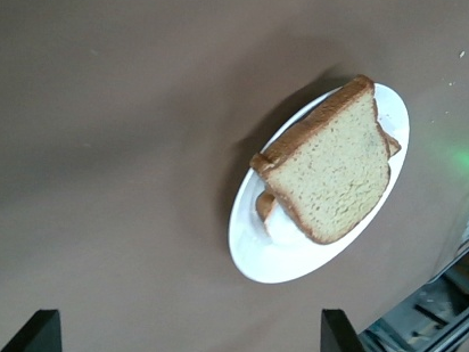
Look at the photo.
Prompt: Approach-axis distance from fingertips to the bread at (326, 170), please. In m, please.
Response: Approximately 0.20 m.

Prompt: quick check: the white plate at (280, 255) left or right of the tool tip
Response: Right!

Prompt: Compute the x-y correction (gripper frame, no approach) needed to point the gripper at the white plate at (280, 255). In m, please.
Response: Move 0.07 m right and 0.07 m down.

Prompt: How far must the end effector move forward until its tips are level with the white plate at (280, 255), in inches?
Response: The white plate at (280, 255): 11 in.

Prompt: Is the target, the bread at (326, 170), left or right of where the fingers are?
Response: Right, that's it.

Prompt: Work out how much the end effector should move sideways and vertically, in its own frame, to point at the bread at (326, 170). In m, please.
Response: Shift 0.10 m right and 0.03 m up.

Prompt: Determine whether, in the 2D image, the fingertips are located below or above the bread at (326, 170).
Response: The fingertips appear below the bread at (326, 170) in the 2D image.

